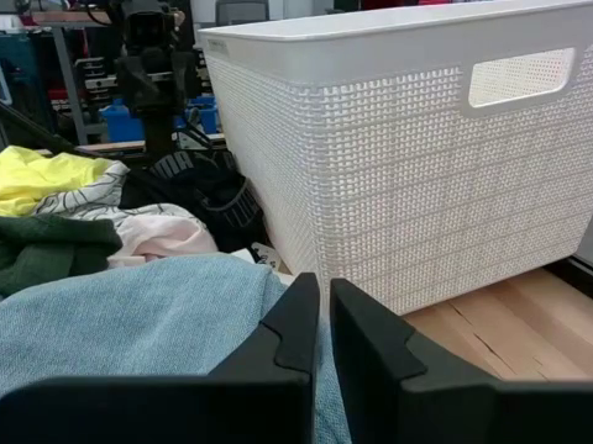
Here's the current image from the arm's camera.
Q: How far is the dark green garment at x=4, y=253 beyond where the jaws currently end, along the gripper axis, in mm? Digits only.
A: 170
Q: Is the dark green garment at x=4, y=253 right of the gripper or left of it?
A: left
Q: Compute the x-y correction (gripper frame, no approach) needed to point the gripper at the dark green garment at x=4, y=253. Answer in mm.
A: 221 to the left and 67 down
